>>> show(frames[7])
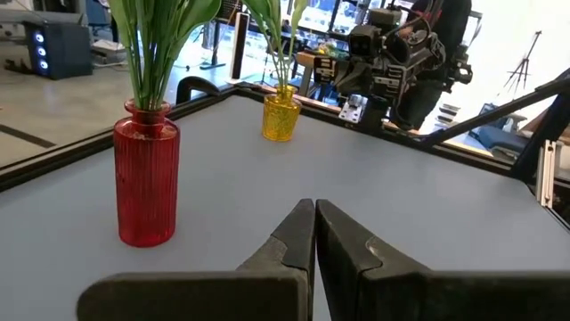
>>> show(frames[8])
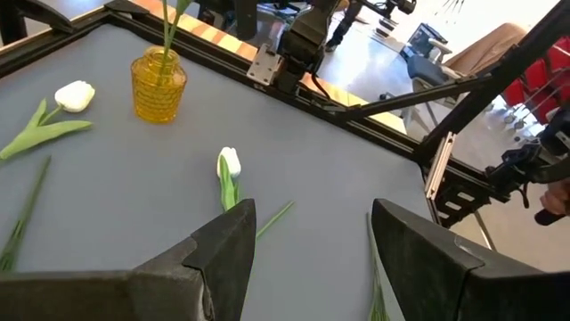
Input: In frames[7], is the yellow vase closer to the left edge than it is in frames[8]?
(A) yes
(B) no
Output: B
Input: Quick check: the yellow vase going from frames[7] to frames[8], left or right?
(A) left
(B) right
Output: A
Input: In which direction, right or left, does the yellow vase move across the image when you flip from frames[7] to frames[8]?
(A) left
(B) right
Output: A
